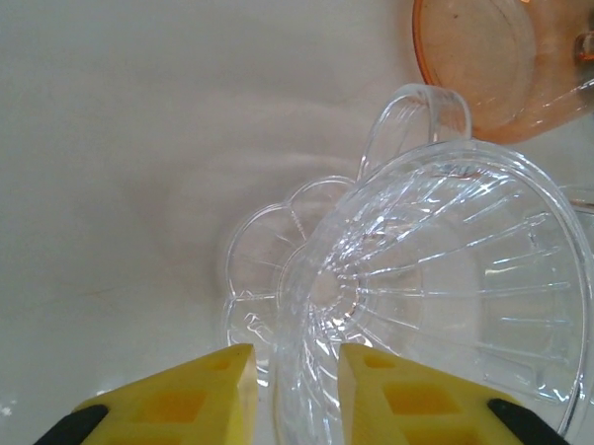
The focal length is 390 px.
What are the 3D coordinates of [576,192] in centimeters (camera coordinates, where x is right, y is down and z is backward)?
(17.3, -1.8, -24.1)

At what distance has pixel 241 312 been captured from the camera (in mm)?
158

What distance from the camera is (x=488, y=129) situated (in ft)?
0.678

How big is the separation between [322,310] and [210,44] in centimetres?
11.4

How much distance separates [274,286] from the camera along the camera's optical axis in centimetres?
16.4

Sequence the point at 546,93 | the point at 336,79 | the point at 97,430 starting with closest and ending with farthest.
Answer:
1. the point at 97,430
2. the point at 336,79
3. the point at 546,93

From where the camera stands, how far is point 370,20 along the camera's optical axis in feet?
0.583

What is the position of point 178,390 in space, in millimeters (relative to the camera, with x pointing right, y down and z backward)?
(-22, 31, -71)

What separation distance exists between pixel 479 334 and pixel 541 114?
135 mm

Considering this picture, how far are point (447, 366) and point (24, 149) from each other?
0.635 feet

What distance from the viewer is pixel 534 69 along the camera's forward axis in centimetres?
22.1

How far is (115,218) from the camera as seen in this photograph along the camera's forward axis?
138mm

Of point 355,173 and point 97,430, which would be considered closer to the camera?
point 97,430

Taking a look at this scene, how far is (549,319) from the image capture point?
0.189 meters

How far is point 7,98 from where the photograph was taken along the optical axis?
12.4 cm

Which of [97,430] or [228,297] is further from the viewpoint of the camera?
[228,297]

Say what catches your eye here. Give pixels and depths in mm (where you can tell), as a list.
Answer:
- clear dripper [439,289]
- orange dripper [488,62]: 208 mm

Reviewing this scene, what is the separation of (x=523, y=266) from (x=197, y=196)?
0.501 feet
